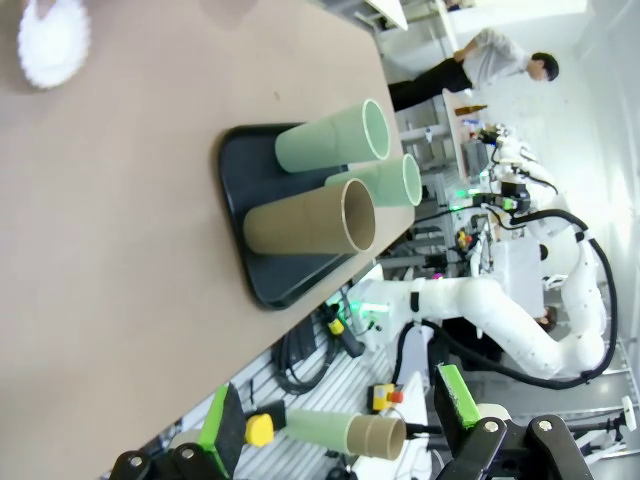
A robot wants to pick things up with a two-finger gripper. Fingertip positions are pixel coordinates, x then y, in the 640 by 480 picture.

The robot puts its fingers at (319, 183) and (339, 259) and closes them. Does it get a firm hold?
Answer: Yes

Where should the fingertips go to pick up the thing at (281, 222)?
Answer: [[317, 181], [331, 260]]

